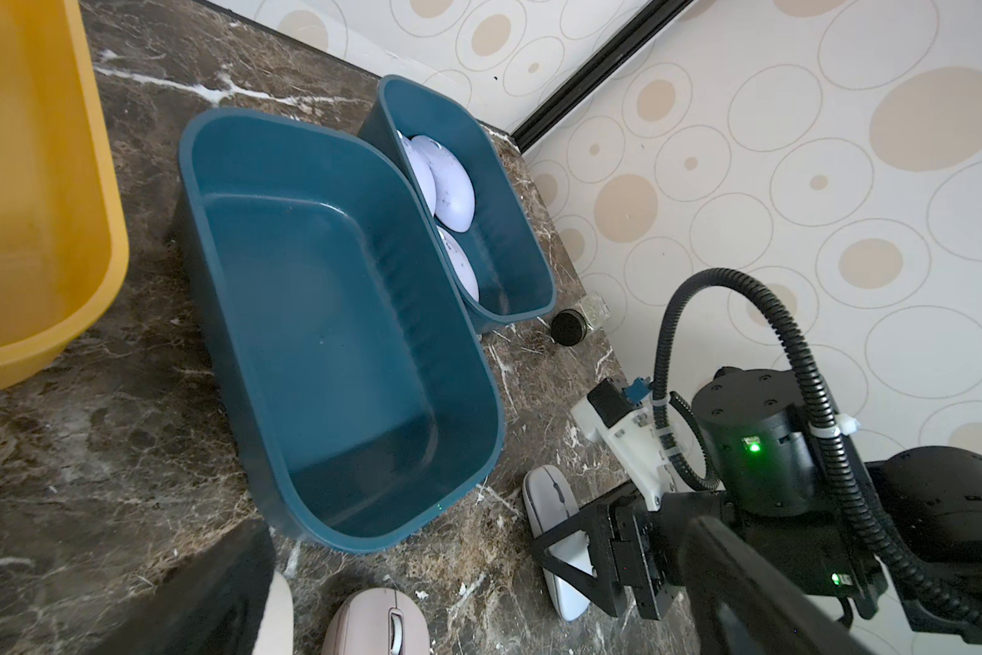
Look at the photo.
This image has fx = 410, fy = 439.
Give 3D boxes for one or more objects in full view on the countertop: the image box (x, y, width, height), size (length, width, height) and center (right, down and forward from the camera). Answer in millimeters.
1. blue plastic bin: [176, 109, 328, 444], [245, 165, 68], [-99, -5, 266] mm

